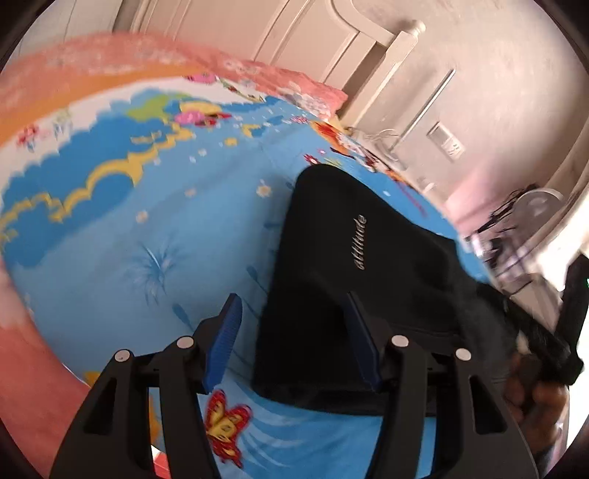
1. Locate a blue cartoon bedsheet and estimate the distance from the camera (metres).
<147, 228>, 0.148 m
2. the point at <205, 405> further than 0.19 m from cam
No
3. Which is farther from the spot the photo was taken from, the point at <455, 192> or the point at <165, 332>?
The point at <455, 192>
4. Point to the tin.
Not in this picture
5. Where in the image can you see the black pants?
<350, 265>
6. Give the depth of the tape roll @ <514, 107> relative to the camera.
Tape roll not found
